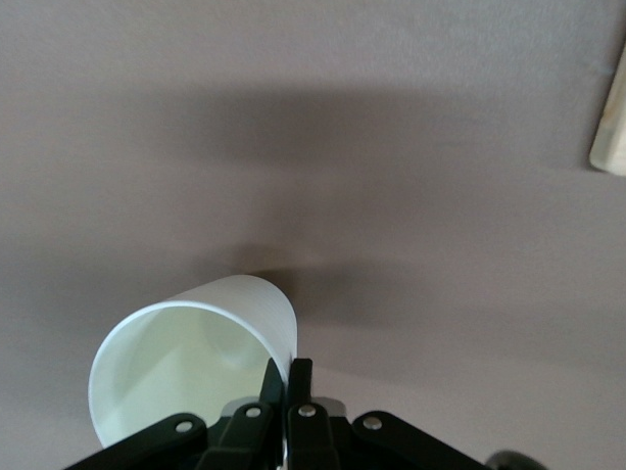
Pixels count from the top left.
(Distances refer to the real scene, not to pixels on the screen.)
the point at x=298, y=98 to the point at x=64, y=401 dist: 28 cm
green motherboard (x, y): Not in the image
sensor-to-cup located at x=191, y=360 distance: 20 cm
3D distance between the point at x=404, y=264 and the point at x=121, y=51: 17 cm
